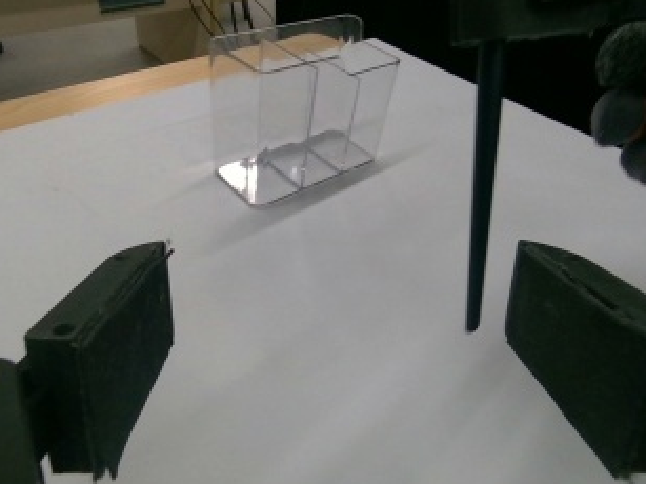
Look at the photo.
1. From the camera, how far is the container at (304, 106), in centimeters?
around 29.1cm
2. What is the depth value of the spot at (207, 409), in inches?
around 8.4in
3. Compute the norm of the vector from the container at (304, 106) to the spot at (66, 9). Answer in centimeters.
around 132.2cm
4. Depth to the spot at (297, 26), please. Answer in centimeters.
around 32.3cm
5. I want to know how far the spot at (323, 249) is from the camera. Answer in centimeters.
around 30.3cm
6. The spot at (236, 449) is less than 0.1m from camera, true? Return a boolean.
false
